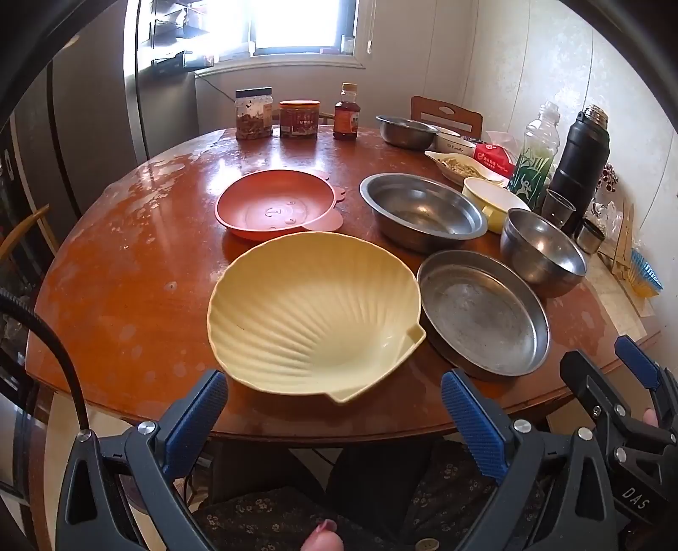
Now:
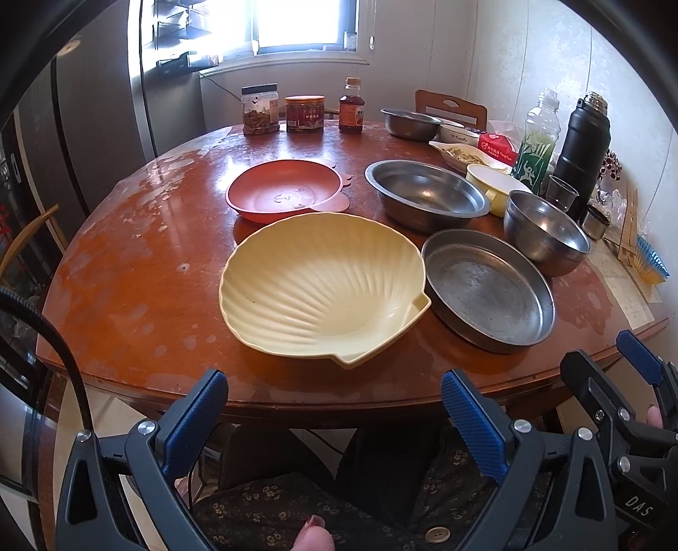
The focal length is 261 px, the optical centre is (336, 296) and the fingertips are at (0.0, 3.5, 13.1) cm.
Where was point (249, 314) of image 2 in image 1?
[239, 343]
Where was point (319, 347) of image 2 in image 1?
[311, 380]
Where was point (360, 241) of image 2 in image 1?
[354, 265]
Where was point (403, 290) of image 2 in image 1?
[397, 318]
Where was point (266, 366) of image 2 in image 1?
[258, 398]
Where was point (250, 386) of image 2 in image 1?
[241, 418]
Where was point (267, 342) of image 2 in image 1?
[258, 375]
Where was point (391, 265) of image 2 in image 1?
[385, 291]
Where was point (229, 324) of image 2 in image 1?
[218, 357]
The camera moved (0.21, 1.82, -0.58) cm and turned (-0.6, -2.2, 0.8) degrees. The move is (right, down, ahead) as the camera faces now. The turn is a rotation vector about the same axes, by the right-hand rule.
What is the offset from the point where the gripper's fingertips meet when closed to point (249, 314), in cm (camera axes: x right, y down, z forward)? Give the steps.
In image 1: (239, 343)
Lens distortion: too large to triangulate
Depth ≈ 17.0 cm
Right of the camera ≈ -5.9 cm
Down from the camera ≈ 1.2 cm
Offset = (right, down, depth) − fingertips = (-5.9, 1.2, 17.0) − (0.0, 3.5, 13.1) = (-5.9, -2.3, 3.9) cm
Would the fingertips close on that exact spot? no
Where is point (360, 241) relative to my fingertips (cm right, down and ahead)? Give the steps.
In image 1: (354, 265)
Lens distortion: small
Corrected for the turn = (354, 265) rotated by (0.6, 2.2, -0.8) degrees = (364, 262)
Disparity in y = 262 − 241 = 21 px
Pixels from centre = 262 − 296 = -34 px
Depth = (focal length × move down − pixels from centre × move ahead) / disparity = (261 × 1.82 − (-34) × (-0.58)) / 21 = (475.02 − 19.72) / 21 = 455.3 / 21 = 21.7 cm
Right of the camera = (x − centre x) × depth / focal length = (360 − 336) × 21.7 / 261 = 2.0 cm
Down from the camera = (y − centre y) × depth / focal length = (241 − 296) × 21.7 / 261 = -4.6 cm
Offset = (right, down, depth) − fingertips = (2.0, -4.6, 21.7) − (0.0, 3.5, 13.1) = (2.0, -8.1, 8.6) cm
Would the fingertips close on that exact spot? no
